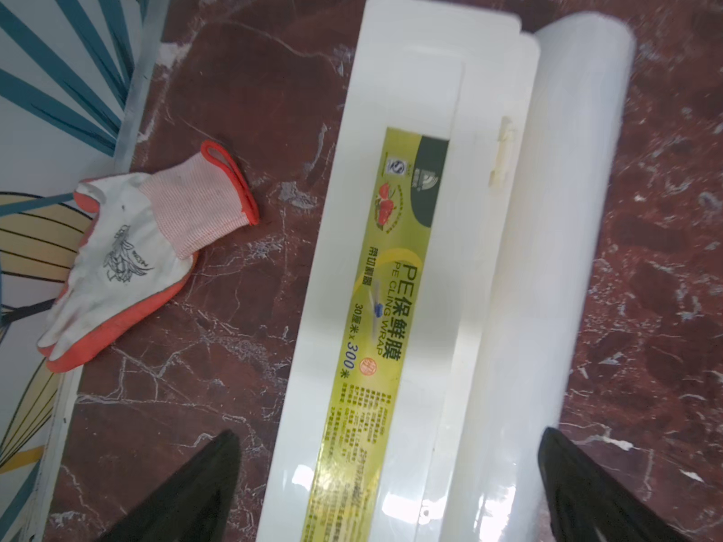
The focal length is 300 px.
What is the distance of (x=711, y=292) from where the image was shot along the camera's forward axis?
196 mm

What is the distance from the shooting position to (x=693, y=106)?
19.9 cm

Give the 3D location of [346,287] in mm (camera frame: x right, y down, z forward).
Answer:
(-6, 7, 143)

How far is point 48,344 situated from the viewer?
0.828ft

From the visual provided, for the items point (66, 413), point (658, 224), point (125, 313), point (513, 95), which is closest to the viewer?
point (513, 95)

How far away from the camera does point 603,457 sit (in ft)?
0.673

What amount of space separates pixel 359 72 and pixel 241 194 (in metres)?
0.134

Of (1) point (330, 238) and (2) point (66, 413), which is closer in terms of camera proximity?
(1) point (330, 238)

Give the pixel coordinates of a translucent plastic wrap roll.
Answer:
[556,281]

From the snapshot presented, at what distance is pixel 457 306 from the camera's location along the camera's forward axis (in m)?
0.135

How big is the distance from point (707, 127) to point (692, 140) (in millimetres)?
14

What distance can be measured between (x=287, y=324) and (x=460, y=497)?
6.17 inches

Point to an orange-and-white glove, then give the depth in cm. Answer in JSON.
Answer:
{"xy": [133, 258], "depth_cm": 24.3}

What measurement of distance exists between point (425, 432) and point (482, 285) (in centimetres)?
6.8

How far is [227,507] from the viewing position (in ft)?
0.300

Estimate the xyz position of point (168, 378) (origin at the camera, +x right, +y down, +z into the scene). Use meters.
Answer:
(-0.151, 0.080, 0.255)

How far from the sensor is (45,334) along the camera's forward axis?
0.830 feet

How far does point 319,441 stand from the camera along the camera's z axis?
0.470ft

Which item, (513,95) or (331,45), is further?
(331,45)
